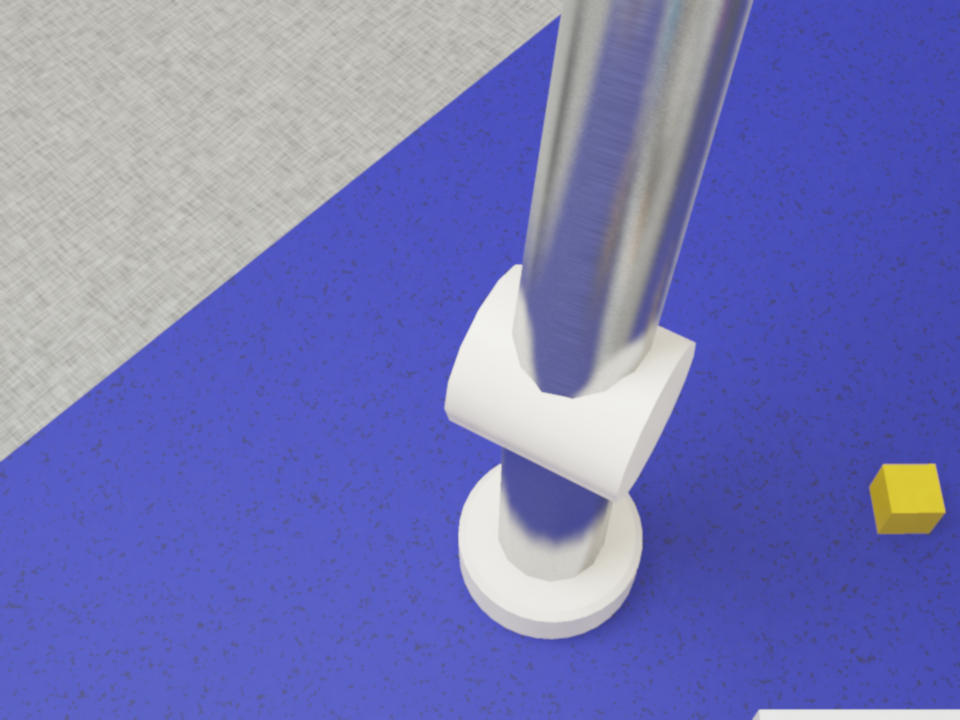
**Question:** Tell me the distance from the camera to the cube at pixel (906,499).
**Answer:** 28.3 inches.

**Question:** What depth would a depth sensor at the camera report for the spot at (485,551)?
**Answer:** 27.3 inches.

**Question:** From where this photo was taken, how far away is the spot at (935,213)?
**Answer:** 33.6 inches.

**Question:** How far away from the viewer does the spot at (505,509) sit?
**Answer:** 25.5 inches.

